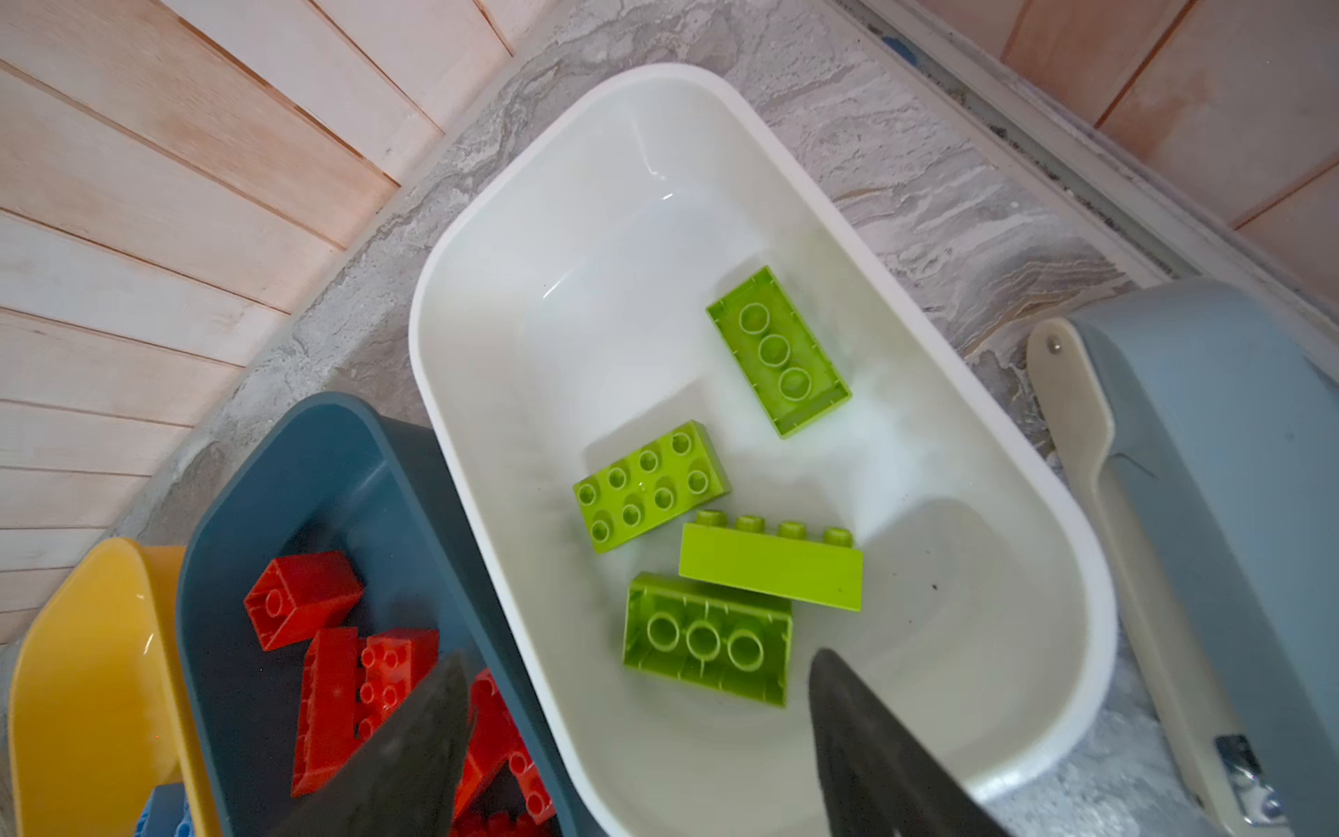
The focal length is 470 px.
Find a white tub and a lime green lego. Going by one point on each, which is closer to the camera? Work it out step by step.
White tub: at (569, 353), depth ≈ 24.4 cm
Lime green lego: at (708, 635), depth ≈ 17.6 cm
Depths: 17.6 < 24.4
Closer to the camera: lime green lego
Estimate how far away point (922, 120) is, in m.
0.199
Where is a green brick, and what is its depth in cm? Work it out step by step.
Position in the image: (667, 478)
Opposite edges: (583, 518), (715, 453)
Size in the image = √((715 - 583)² + (518 - 453)²) = 147 px
Actual size ≈ 6.5 cm
Distance from the camera = focal length · actual size / size in the image = 470 · 6.5 / 147 = 20.8 cm
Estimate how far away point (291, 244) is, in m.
0.341
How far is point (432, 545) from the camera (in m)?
0.181
